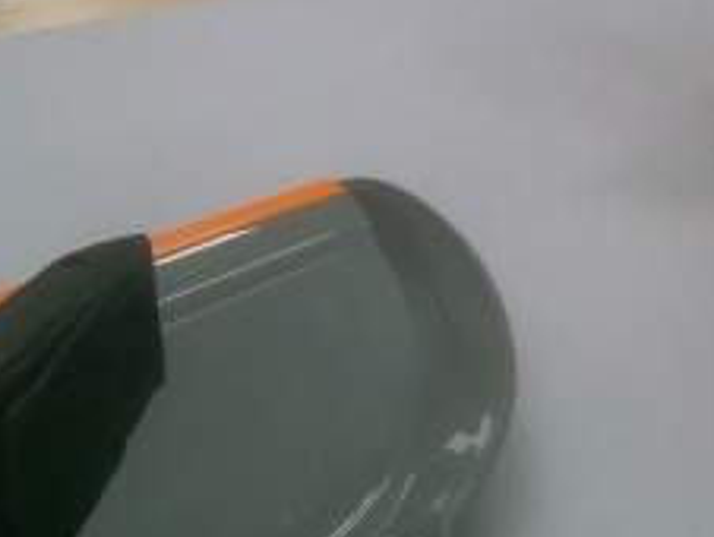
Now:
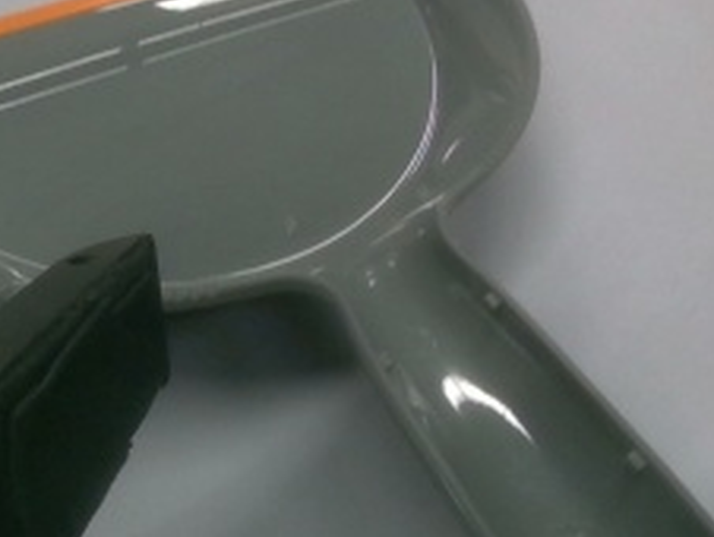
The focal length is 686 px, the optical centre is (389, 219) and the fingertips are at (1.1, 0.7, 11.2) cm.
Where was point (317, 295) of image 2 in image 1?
out of view
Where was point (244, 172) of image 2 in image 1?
[241, 458]
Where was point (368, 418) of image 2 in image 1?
out of view
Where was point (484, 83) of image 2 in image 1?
[460, 355]
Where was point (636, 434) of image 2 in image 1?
out of view
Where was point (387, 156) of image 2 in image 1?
[373, 439]
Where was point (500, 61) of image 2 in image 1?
[471, 326]
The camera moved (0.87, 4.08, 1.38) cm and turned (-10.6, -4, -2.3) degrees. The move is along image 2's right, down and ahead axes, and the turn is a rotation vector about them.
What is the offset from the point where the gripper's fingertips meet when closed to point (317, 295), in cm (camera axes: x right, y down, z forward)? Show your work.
Same point in image 1: out of view, so can't triangulate
Depth by eye ≈ 15.6 cm
Right of the camera = (x − centre x) × depth / focal length = (317 − 389) × 15.6 / 686 = -1.6 cm
Down from the camera = (y − centre y) × depth / focal length = (295 − 219) × 15.6 / 686 = 1.7 cm
From the fingertips = (right, down, depth) − fingertips = (-1.6, 1.7, 15.6) − (1.1, 0.7, 11.2) = (-2.7, 1.0, 4.4) cm
If I closed now, would that point be between the fingertips? no
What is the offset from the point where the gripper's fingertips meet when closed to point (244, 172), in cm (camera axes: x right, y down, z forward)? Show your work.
Same point in image 1: (241, 458)
Lens distortion: small
Without the rotation = (241, 458) rotated by (10.6, 4, 2.3) degrees = (289, 316)
Disparity in y = 316 − 172 = 144 px
Pixels from centre = 316 − 219 = 97 px
Depth = (focal length × move down − pixels from centre × move ahead) / disparity = (686 × 4.08 − 97 × 1.38) / 144 = (2798.88 − 133.86) / 144 = 2665.02 / 144 = 18.5 cm
Right of the camera = (x − centre x) × depth / focal length = (244 − 389) × 18.5 / 686 = -3.9 cm
Down from the camera = (y − centre y) × depth / focal length = (172 − 219) × 18.5 / 686 = -1.3 cm
From the fingertips = (right, down, depth) − fingertips = (-3.9, -1.3, 18.5) − (1.1, 0.7, 11.2) = (-5.0, -2.0, 7.3) cm
If I closed now, would that point be between the fingertips? no
